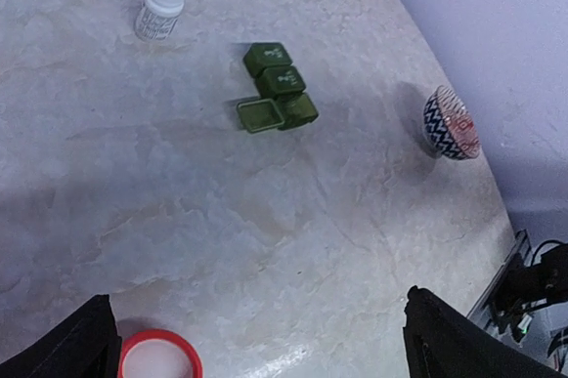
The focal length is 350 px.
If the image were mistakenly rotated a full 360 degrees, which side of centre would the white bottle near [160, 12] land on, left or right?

left

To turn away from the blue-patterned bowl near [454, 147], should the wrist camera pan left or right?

left

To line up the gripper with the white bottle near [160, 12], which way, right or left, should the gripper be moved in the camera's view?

left

